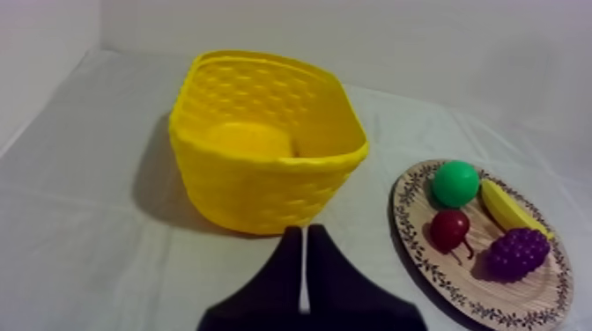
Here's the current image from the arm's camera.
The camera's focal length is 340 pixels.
**Depth-wise, the yellow basket @ column 264, row 144 or the round wooden board @ column 415, row 231: which comes first?**
The round wooden board

**How far does the camera sit from the small red fruit @ column 450, row 230 (cm)?**
36.8 cm

**For this image, is the green pear @ column 455, row 183 less than 30 cm away from the camera? Yes or no?**
No

**Tell me the distance from the viewpoint to the point at column 67, row 194. Use cm.**
32.8 cm

**Camera-wise, the yellow banana @ column 509, row 209 or the point at column 565, row 186, which is closer?**
The yellow banana @ column 509, row 209

**does the point at column 509, row 167 sit further than 110 cm away from the lens
Yes or no?**
No

